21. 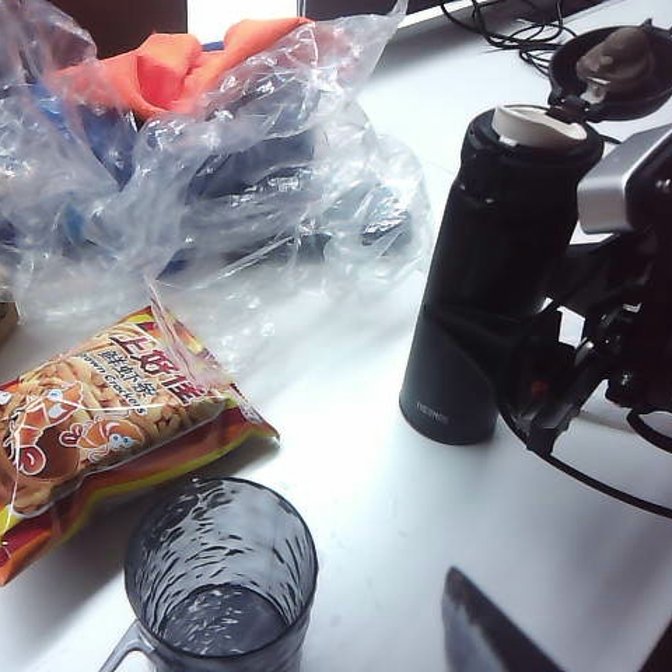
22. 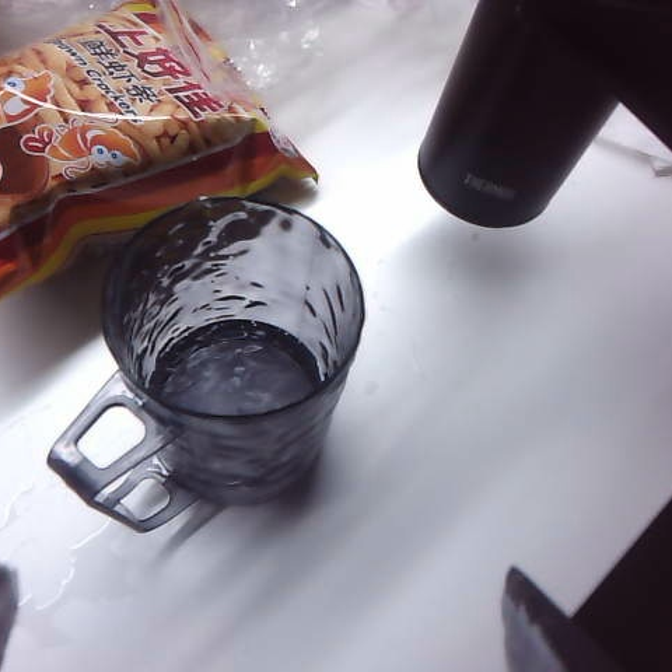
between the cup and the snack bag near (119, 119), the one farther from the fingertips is the snack bag.
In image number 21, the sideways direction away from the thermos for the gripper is left.
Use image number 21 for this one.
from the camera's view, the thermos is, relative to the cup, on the right.
